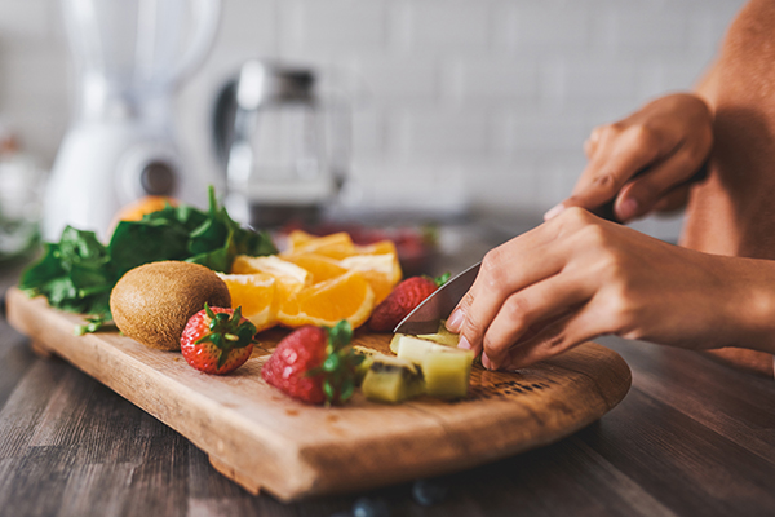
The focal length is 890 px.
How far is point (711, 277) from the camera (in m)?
0.412
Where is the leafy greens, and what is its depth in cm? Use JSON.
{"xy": [133, 247], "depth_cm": 56.8}
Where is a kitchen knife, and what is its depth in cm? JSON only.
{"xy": [438, 304], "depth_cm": 50.1}
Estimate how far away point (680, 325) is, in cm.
40.0
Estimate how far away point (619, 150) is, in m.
0.573
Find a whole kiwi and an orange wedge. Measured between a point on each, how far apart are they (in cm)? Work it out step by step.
Whole kiwi: at (164, 300), depth ≈ 47.7 cm
Orange wedge: at (330, 303), depth ≈ 53.5 cm
Gap in the image plane ≈ 8.5 cm
Depth gap = 53.5 − 47.7 = 5.8 cm
Distance = √(gap in the image plane² + depth gap²) = √(8.5² + 5.8²) = 10.3 cm
